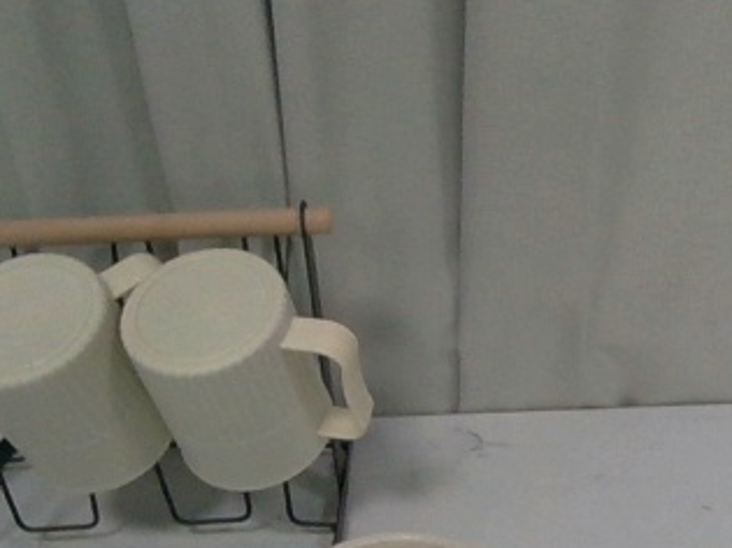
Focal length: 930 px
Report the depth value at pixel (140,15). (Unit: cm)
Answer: 48.9 centimetres
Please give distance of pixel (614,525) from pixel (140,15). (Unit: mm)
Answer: 365 millimetres
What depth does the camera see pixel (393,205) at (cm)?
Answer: 53.9 centimetres
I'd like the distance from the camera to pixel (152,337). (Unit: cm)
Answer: 40.8 centimetres
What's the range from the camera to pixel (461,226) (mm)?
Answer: 538 millimetres
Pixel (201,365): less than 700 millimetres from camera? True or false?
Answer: true
